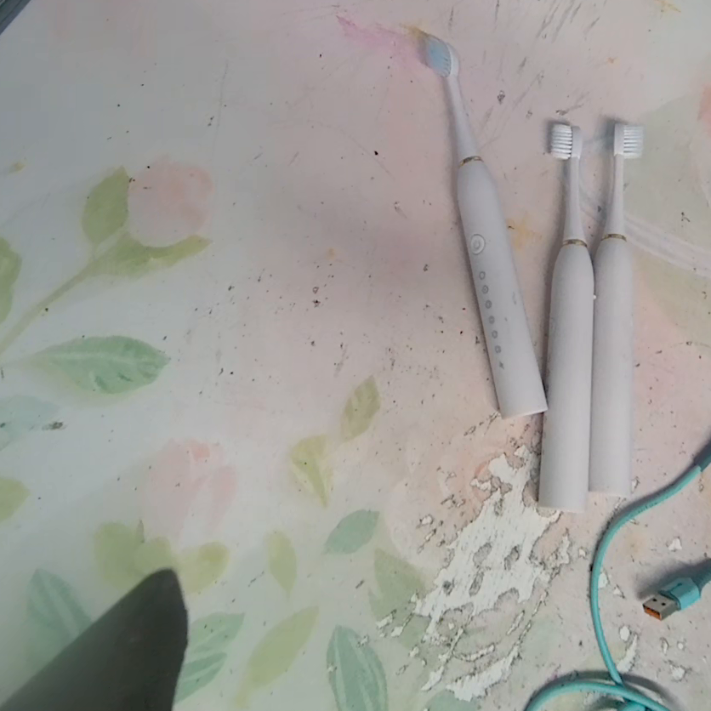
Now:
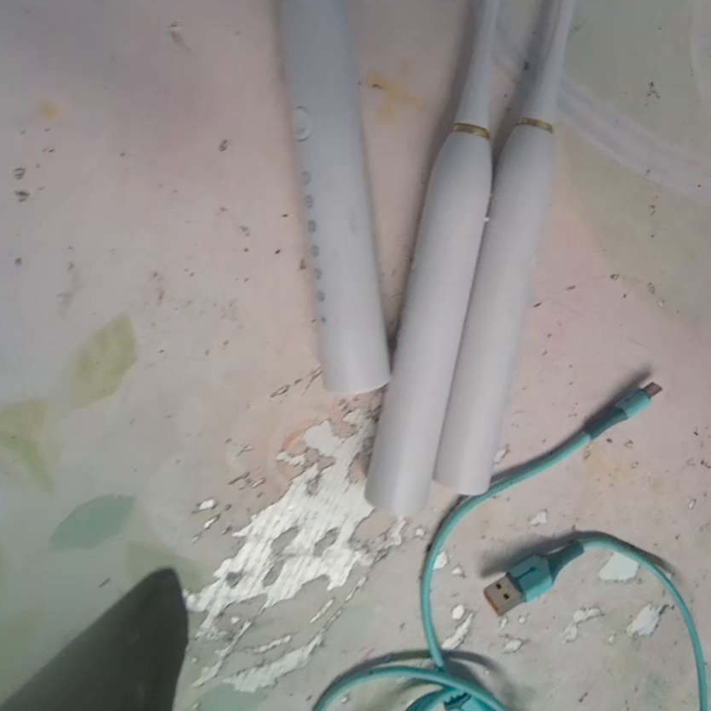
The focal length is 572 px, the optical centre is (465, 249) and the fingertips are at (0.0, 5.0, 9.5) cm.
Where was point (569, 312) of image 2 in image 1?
[661, 370]
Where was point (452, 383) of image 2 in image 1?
[591, 409]
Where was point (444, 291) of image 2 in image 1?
[575, 342]
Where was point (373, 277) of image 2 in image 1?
[529, 335]
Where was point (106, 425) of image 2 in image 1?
[361, 455]
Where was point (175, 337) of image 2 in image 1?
[402, 391]
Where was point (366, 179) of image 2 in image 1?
[516, 276]
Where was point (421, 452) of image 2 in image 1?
[577, 463]
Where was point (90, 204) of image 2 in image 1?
[352, 306]
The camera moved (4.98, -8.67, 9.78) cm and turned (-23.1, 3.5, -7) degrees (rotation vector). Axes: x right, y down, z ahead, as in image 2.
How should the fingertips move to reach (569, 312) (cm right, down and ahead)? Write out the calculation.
In image 1: (661, 370)
Lens distortion: small
With the camera's turn undone = (661, 370) rotated by (23.1, -3.5, 7) degrees = (619, 157)
Shift in y = 157 - 312 = -155 px
Pixels from centre = 157 - 249 = -92 px
Depth = (focal length × move down - pixels from centre × move ahead) / shift = (572 × (-8.67) - (-92) × 9.78) / (-155) = (-4959.24 - (-899.76)) / (-155) = -4059.48 / (-155) = 26.2 cm
Right of the camera ≈ 4.7 cm
Down from the camera ≈ 2.7 cm
Offset = (right, down, depth) - fingertips = (4.7, 2.7, 26.2) - (0.0, 5.0, 9.5) = (4.7, -2.3, 16.7) cm
Between the fingers? no
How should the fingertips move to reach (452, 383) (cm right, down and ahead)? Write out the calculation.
In image 1: (591, 409)
Lens distortion: small
With the camera's turn undone = (591, 409) rotated by (23.1, -3.5, 7) degrees = (545, 185)
Shift in y = 185 - 383 = -198 px
Pixels from centre = 185 - 249 = -64 px
Depth = (focal length × move down - pixels from centre × move ahead) / shift = (572 × (-8.67) - (-64) × 9.78) / (-198) = (-4959.24 - (-625.92)) / (-198) = -4333.32 / (-198) = 21.9 cm
Right of the camera ≈ -0.5 cm
Down from the camera ≈ 4.8 cm
Offset = (right, down, depth) - fingertips = (-0.5, 4.8, 21.9) - (0.0, 5.0, 9.5) = (-0.5, -0.2, 12.4) cm
Between the fingers? no
